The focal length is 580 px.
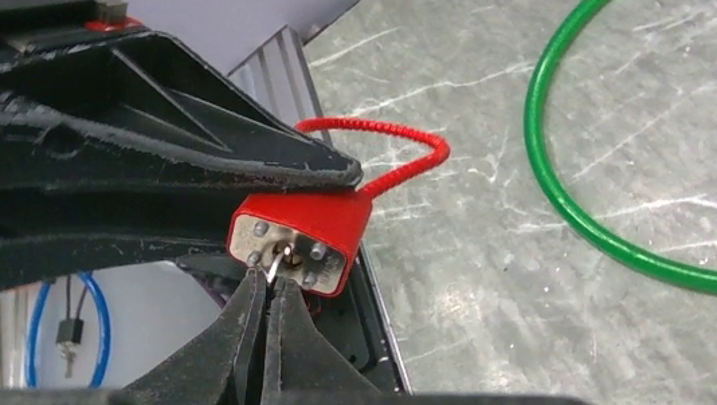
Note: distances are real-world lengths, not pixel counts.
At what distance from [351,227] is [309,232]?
0.50 inches

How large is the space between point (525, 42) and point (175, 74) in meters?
0.364

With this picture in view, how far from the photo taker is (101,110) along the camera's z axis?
0.517ft

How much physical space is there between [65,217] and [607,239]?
1.098 ft

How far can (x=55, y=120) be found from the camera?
126 millimetres

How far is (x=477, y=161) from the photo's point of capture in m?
0.468

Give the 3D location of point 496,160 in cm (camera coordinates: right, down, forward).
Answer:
(10.3, -3.2, 45.9)

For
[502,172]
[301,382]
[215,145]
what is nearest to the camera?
[301,382]

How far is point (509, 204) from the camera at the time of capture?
0.440 meters

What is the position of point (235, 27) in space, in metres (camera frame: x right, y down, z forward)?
(-0.136, -0.193, 0.634)

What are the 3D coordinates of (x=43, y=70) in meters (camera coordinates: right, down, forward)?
(-0.079, -0.033, 0.139)

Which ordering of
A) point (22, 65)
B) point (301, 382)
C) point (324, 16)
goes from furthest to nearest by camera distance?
point (324, 16) > point (22, 65) > point (301, 382)

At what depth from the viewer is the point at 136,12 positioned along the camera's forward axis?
57.9 centimetres

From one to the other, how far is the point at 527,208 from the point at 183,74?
310mm

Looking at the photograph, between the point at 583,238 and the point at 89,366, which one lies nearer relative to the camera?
the point at 583,238

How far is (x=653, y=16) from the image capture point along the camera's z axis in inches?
16.86

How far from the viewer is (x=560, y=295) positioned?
0.398 meters

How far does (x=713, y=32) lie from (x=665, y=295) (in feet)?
0.575

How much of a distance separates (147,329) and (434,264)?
34.6cm

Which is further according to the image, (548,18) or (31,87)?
(548,18)

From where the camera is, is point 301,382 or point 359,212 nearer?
point 301,382

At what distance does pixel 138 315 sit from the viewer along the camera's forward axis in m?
0.636

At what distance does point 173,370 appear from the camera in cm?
8.2
